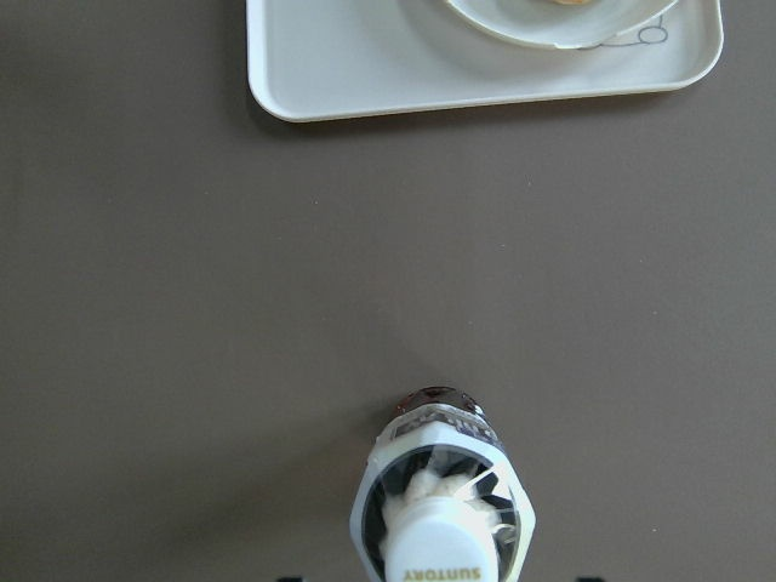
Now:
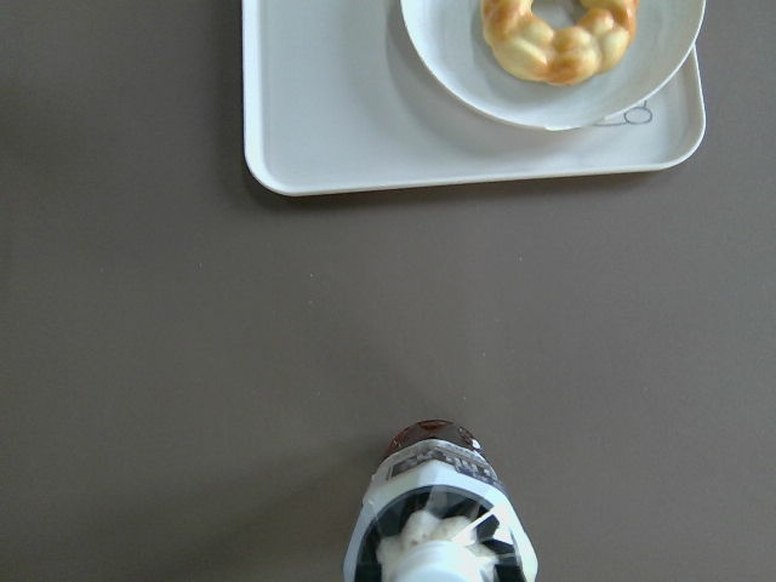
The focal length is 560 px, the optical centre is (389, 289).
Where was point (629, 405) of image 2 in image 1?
[637, 330]
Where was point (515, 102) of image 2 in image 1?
[525, 22]
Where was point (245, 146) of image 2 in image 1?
[249, 70]
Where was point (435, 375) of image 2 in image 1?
[440, 301]
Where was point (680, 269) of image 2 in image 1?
[693, 193]
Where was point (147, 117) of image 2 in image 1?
[150, 45]
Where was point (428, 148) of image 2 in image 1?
[434, 71]
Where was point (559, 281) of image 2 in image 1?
[567, 206]
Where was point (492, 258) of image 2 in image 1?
[499, 184]
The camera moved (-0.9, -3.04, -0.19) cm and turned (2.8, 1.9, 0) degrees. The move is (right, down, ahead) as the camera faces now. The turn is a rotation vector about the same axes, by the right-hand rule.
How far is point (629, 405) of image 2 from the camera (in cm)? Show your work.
Same point in image 1: (637, 330)
Lens distortion: small
With the camera's turn undone = (637, 330) rotated by (-2.8, -1.9, 0) degrees = (616, 357)
Disparity in y = 357 - 405 = -48 px
Pixels from centre = 357 - 289 = 68 px
Depth = (focal length × move down - pixels from centre × move ahead) / disparity = (560 × (-3.04) - 68 × (-0.19)) / (-48) = (-1702.4 - (-12.92)) / (-48) = -1689.48 / (-48) = 35.2 cm
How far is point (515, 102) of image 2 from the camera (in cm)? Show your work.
Same point in image 1: (525, 22)
Lens distortion: small
With the camera's turn undone = (525, 22) rotated by (-2.8, -1.9, 0) degrees = (503, 57)
Disparity in y = 57 - 102 = -45 px
Pixels from centre = 57 - 289 = -232 px
Depth = (focal length × move down - pixels from centre × move ahead) / disparity = (560 × (-3.04) - (-232) × (-0.19)) / (-45) = (-1702.4 - 44.08) / (-45) = -1746.48 / (-45) = 38.8 cm
